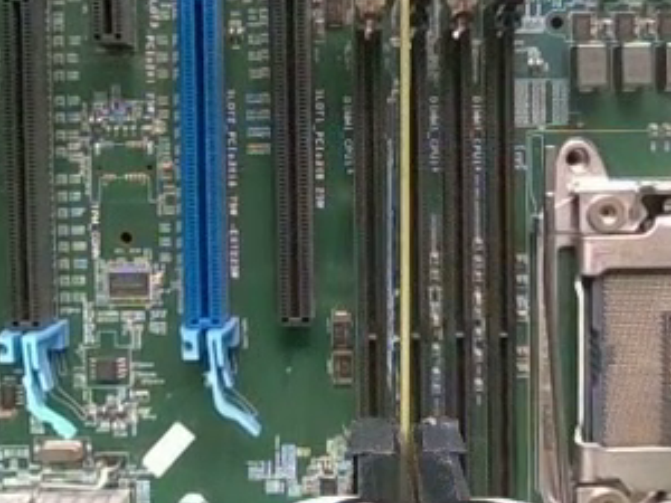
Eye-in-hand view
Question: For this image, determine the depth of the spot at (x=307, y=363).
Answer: 213 mm

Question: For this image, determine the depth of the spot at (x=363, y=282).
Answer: 209 mm

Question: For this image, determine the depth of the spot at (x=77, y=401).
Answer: 215 mm

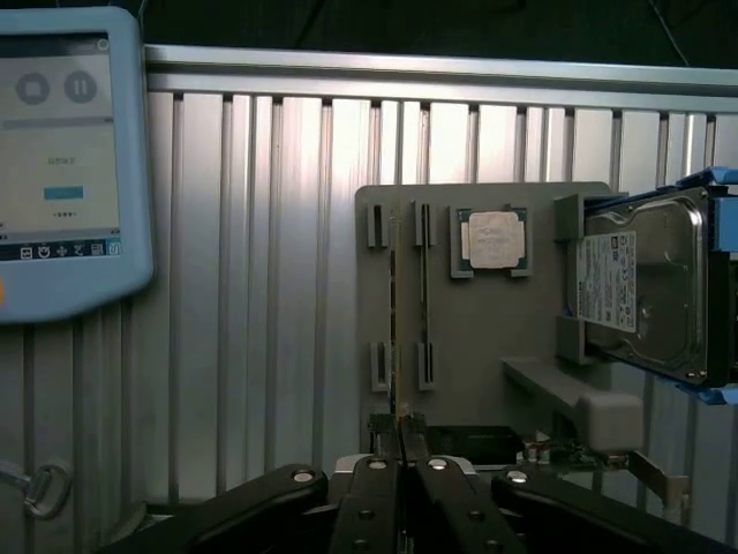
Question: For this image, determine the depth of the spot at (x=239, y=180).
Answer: 366 mm

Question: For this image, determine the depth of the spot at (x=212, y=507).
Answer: 86 mm

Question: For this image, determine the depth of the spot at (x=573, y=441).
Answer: 337 mm

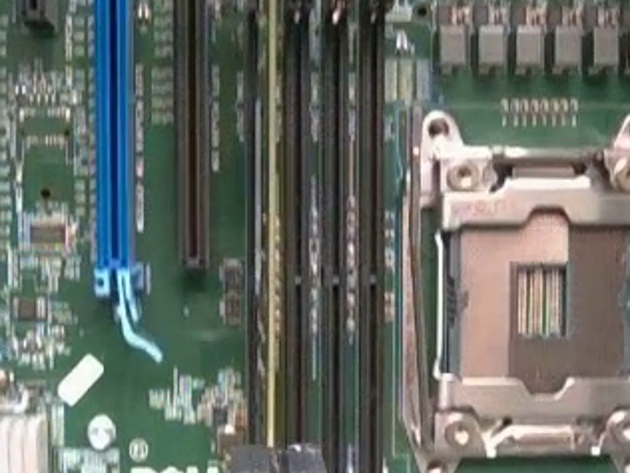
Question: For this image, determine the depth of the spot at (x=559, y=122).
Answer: 228 mm

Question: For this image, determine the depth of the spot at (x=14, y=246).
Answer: 210 mm

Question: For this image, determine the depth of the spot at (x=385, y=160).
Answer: 222 mm

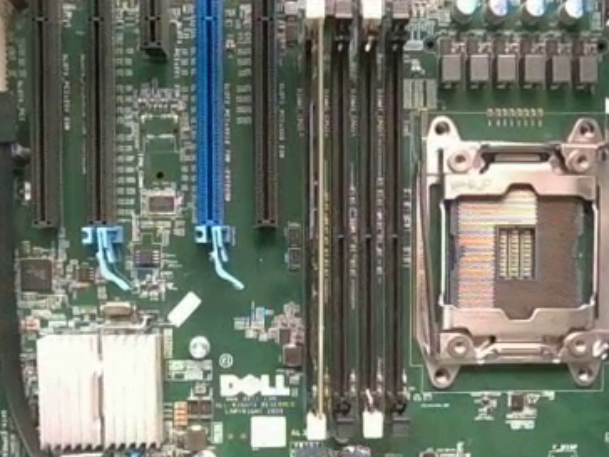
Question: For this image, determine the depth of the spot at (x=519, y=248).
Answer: 257 mm

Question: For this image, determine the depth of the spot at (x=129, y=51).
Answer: 254 mm

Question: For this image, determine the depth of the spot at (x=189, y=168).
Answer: 254 mm

